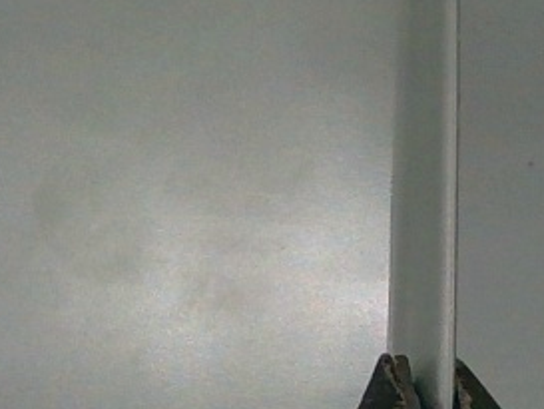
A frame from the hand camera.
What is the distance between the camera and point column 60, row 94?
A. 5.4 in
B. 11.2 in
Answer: A
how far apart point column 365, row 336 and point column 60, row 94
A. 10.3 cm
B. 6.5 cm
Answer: B
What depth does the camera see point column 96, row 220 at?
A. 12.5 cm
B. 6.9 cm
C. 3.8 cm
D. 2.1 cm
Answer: A
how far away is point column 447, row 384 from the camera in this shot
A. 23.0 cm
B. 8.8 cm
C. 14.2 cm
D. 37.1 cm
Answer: B
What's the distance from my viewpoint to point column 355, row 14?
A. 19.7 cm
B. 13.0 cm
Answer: B
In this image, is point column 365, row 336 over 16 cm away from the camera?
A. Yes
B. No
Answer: B
